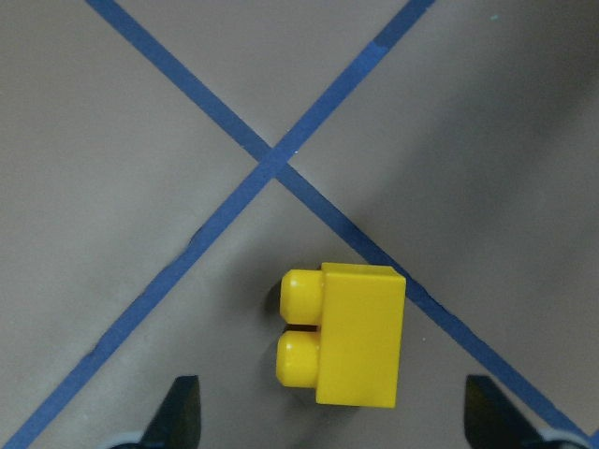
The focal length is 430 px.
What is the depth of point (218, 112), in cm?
22.4
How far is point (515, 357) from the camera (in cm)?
23.7
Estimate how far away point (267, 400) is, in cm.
23.5
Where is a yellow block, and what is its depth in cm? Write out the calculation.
Pixel: (348, 359)
Edges: (290, 331), (400, 337)
Size in pixels = sqrt((400 - 290)**2 + (337 - 331)**2) = 110 px
Physical size ~ 5.3 cm
Distance from the camera = focal length * physical size / size in pixels = 430 * 5.3 / 110 = 20.7 cm
